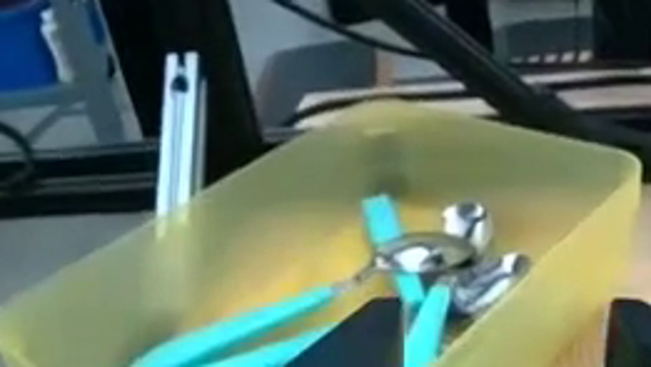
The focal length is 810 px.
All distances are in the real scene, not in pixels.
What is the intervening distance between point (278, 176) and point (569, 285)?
0.595 feet

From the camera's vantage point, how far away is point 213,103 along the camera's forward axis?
50.3 centimetres

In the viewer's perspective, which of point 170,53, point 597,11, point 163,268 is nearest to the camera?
point 163,268

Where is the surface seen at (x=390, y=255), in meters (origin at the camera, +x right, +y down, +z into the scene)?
(0.036, 0.039, 0.429)

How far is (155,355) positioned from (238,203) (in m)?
0.090

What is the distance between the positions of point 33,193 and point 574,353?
1.287 feet

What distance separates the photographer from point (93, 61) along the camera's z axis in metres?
1.932

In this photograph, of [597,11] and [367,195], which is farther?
[597,11]

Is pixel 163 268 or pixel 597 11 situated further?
pixel 597 11

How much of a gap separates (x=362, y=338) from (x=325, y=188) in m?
0.389

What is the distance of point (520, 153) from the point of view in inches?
16.82

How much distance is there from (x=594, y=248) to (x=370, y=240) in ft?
0.484

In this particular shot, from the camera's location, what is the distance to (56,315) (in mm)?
374

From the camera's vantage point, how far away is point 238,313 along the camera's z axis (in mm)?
438

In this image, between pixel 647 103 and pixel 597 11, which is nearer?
pixel 647 103

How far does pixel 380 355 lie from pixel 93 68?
6.392 feet

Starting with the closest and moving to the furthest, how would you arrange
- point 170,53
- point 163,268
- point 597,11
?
point 163,268 < point 170,53 < point 597,11

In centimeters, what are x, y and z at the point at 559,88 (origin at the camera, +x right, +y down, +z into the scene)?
(17.8, -7.2, 59.4)

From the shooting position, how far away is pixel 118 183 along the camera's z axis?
0.576 m

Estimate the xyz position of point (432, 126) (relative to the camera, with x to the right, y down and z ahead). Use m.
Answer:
(0.064, -0.033, 0.469)

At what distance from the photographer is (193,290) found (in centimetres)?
43.1

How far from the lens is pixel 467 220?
17.45 inches

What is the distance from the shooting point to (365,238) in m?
0.471
